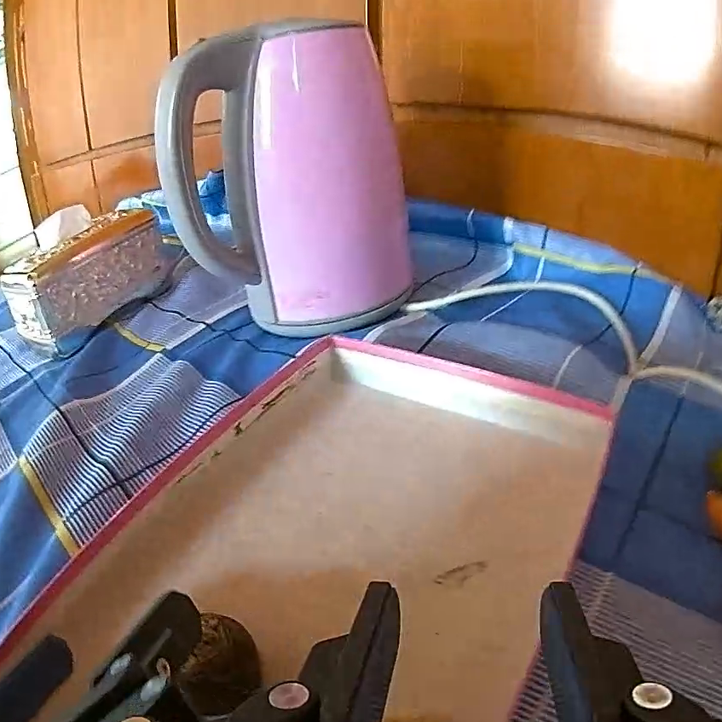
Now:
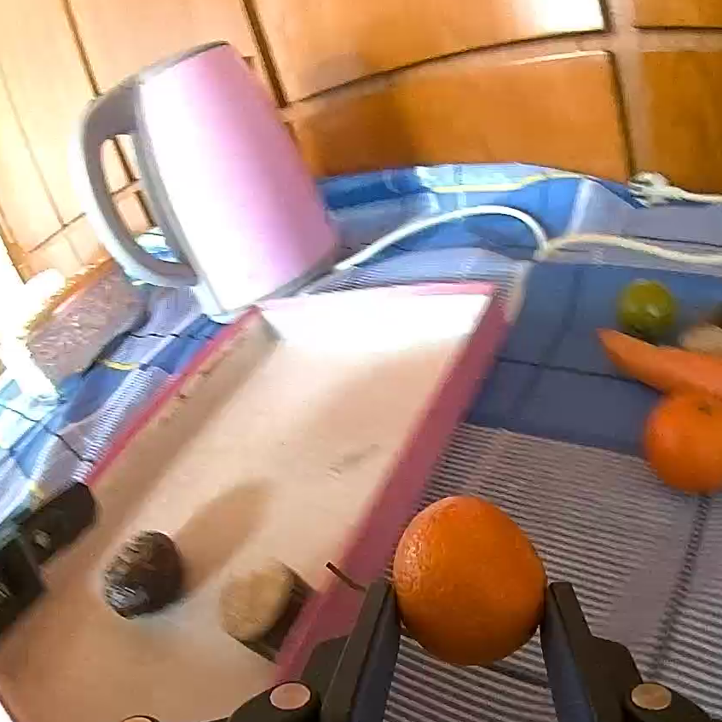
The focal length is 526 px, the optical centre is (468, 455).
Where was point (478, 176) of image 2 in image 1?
[566, 247]
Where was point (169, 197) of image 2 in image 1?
[255, 179]
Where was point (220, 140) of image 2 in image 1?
[331, 135]
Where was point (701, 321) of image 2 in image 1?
out of view
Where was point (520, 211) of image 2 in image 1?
[603, 302]
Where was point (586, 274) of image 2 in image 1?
[681, 410]
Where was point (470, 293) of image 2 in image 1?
[588, 411]
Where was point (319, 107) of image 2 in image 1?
[415, 117]
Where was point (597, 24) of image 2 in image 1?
out of view
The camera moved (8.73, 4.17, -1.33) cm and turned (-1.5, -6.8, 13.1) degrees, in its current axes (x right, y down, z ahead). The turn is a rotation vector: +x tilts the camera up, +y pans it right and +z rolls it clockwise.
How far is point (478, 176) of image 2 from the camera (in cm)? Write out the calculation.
Same point in image 1: (566, 247)
Lens distortion: too large to triangulate
Depth by eye ≈ 46.3 cm
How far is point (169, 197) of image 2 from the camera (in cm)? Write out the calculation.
Same point in image 1: (255, 179)
Lens distortion: too large to triangulate
Depth by eye ≈ 33.1 cm
